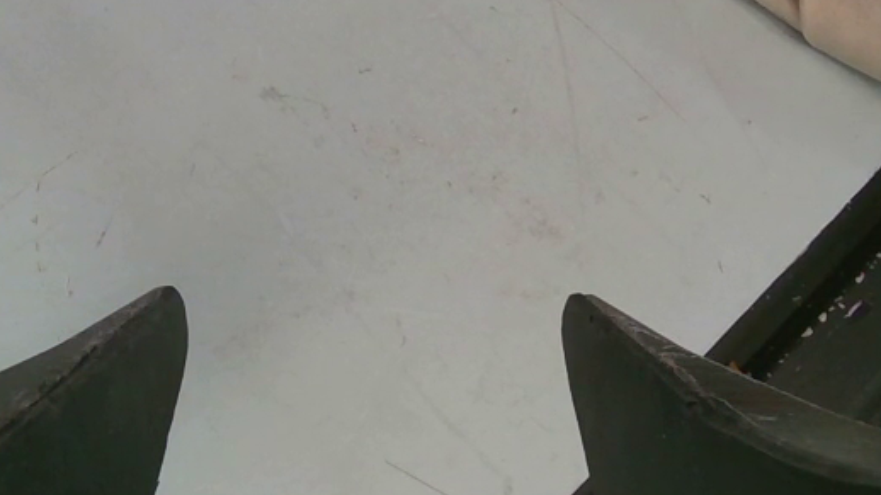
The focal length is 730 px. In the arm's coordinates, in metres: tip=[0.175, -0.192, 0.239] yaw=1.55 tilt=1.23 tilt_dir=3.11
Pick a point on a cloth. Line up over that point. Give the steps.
Cloth: at (875, 12)
Spot straight below the gripper: (353, 416)
Gap right in the picture: about 0.307 m
Gap up in the picture: about 0.229 m
Picture right, in the arm's axes = (cos(yaw), sin(yaw)) = (cos(1.55), sin(1.55)) = (0.021, 1.000)
Picture up, in the arm's axes = (-sin(yaw), cos(yaw)) = (-1.000, 0.021)
Move = gap right * picture right + gap up * picture up = 0.307 * (0.021, 1.000) + 0.229 * (-1.000, 0.021) = (-0.223, 0.312) m
New position = tip + move = (0.175, -0.192) + (-0.223, 0.312) = (-0.048, 0.120) m
Distance to move = sqrt((-0.223)^2 + 0.312^2) = 0.384 m
Lined up before the move (within 0.02 m)? 0.384 >= 0.02, so no
